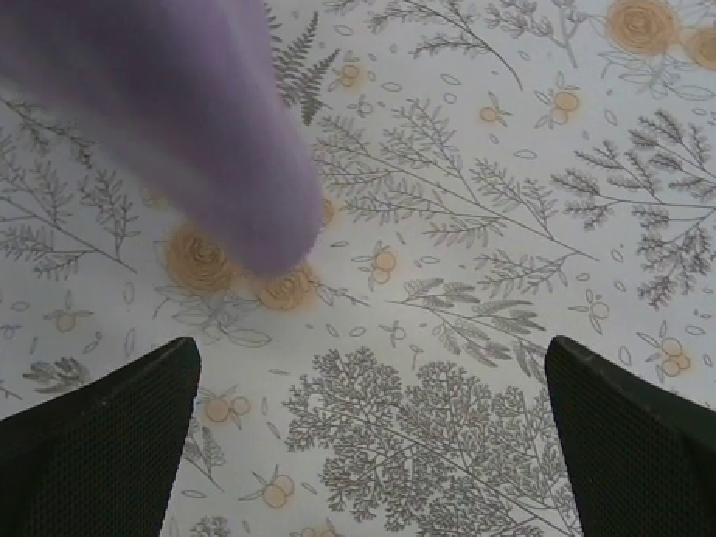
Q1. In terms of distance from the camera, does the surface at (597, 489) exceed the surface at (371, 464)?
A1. no

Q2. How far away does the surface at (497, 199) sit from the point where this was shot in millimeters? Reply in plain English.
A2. The camera's distance to the surface at (497, 199) comes out to 307mm.

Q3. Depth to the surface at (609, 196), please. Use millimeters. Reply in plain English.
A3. The surface at (609, 196) sits 304mm from the camera.

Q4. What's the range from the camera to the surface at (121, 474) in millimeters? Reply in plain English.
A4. The distance between the lens and the surface at (121, 474) is 106mm.

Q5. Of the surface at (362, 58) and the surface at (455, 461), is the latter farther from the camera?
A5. no

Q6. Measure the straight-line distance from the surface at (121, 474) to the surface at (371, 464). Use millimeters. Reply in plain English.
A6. Between the surface at (121, 474) and the surface at (371, 464), the distance is 184mm.

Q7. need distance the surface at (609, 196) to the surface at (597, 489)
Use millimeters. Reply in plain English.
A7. The surface at (609, 196) and the surface at (597, 489) are 222mm apart.

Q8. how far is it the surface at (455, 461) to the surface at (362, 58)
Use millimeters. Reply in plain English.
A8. A straight line from the surface at (455, 461) to the surface at (362, 58) would be 215mm long.

